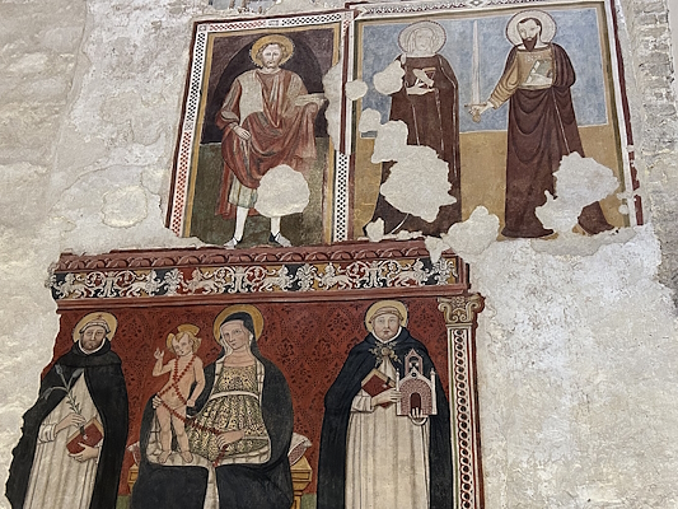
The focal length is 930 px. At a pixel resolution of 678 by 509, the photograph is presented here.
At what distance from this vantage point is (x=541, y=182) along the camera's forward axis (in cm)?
462

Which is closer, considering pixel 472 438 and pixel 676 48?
pixel 472 438

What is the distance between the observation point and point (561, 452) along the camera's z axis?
13.0 ft

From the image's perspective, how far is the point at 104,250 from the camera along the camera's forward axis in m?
4.75

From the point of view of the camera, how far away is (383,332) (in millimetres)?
4315

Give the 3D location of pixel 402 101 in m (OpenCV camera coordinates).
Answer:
(0.34, -0.82, 5.00)

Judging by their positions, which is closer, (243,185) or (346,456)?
(346,456)

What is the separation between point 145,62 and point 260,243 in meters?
1.45

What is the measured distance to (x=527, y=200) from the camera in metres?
4.58

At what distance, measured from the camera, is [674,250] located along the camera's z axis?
433 centimetres

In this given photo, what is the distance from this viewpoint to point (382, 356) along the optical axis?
4.26 meters

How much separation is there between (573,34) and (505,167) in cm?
95

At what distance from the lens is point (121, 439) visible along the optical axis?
14.0 feet

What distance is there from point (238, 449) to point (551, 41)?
2.75 meters

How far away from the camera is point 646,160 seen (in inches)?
181

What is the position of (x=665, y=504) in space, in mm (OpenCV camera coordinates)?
(1351, 1034, 3805)

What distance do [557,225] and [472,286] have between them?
1.76 feet

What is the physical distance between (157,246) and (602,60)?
8.34ft

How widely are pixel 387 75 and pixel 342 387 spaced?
5.98 ft

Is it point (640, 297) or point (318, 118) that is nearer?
point (640, 297)

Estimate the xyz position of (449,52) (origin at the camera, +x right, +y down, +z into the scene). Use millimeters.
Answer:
(612, -1114, 5137)
